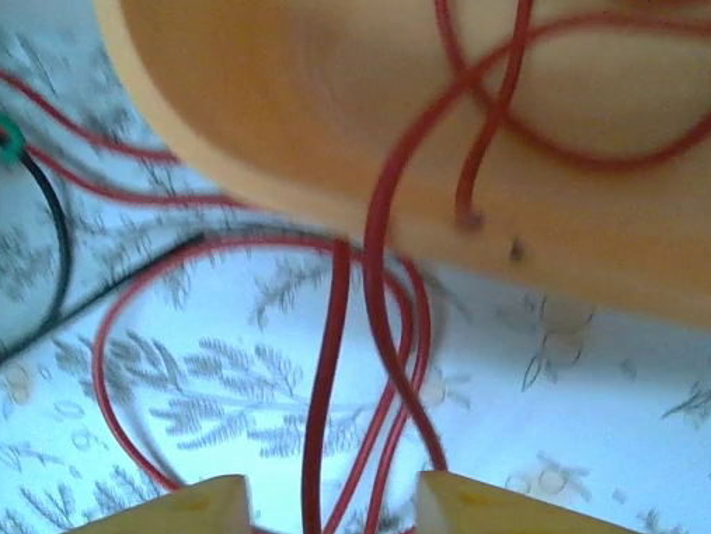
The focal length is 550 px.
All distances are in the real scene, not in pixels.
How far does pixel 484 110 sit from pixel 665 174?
46 mm

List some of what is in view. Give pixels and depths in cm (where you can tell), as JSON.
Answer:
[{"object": "red cable", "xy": [324, 376]}, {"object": "orange tray", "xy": [295, 81], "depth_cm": 15.1}]

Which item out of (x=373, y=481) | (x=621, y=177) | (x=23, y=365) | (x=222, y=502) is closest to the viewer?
(x=222, y=502)

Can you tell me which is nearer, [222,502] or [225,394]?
[222,502]

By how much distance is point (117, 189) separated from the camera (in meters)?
0.169

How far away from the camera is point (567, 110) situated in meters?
0.139

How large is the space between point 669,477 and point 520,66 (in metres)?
0.112

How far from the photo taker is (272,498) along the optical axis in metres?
0.164

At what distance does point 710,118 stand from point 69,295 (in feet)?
0.612

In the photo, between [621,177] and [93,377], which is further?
[93,377]

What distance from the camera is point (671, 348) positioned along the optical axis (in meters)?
0.141

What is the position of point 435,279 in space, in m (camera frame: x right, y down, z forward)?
(0.022, 0.004, 0.151)

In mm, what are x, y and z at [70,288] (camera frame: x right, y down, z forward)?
(-93, 7, 174)

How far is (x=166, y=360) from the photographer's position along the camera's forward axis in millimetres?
169

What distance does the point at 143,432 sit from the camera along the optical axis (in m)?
0.172

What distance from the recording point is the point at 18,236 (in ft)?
0.580

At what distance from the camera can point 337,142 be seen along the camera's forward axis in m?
0.151

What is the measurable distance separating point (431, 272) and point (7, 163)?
0.142 meters
